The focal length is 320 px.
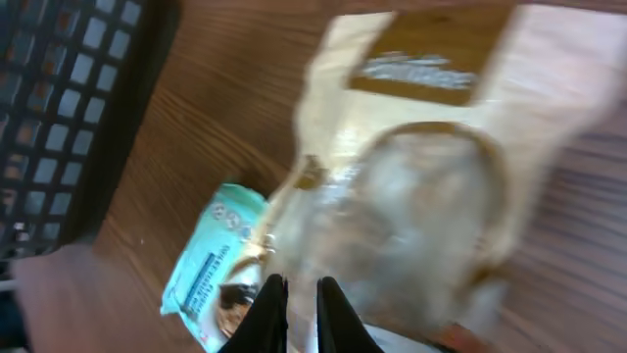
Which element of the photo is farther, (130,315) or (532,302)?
(130,315)

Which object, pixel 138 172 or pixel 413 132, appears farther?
pixel 138 172

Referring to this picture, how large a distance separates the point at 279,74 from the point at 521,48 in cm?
16.6

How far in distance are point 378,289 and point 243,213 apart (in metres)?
0.111

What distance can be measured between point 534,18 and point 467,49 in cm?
3.4

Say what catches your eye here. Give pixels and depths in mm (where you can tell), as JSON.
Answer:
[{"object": "teal wipes pack", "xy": [212, 256], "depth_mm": 222}, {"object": "black mesh basket", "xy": [59, 108]}]

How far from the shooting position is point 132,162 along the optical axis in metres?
0.372

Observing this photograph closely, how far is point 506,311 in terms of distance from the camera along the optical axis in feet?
0.461

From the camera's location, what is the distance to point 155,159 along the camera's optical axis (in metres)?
0.342

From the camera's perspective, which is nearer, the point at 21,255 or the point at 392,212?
the point at 392,212

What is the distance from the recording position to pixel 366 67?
0.176 metres

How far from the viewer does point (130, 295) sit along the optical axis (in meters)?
0.324

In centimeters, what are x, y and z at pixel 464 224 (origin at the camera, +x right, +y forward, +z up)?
(6.6, 13.5, -2.1)

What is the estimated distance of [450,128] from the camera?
0.447 feet

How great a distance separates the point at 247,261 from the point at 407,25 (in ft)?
0.563

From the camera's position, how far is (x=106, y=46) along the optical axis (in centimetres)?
31.4

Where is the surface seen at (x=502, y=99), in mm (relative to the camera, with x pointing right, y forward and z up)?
(76, 125, 30)

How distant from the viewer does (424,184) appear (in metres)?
0.139
